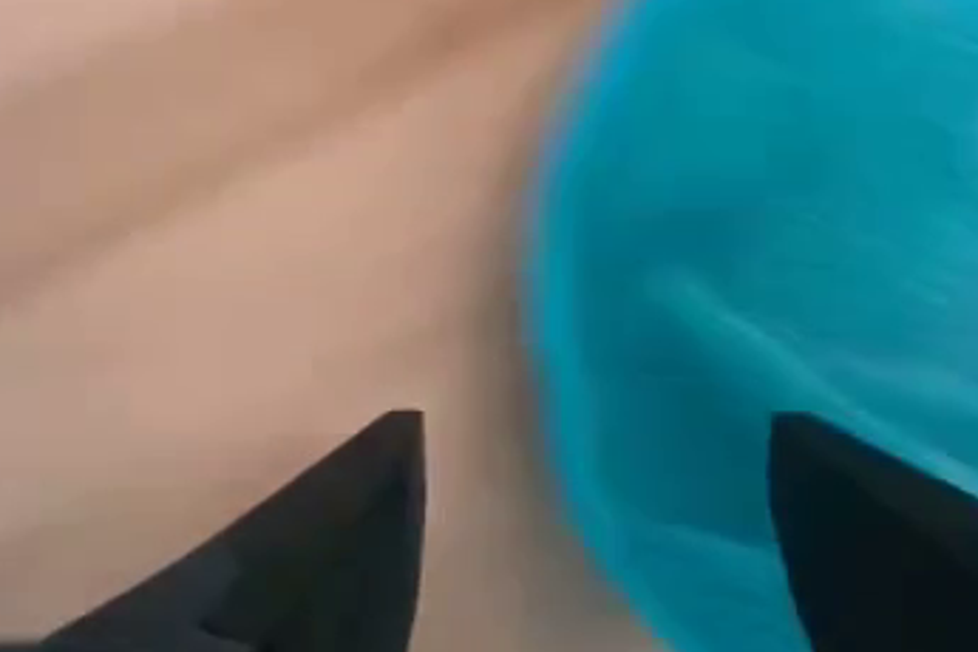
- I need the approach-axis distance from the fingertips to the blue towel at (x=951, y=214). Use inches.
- about 3.0 inches
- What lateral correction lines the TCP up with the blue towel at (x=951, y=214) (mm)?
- 76 millimeters right
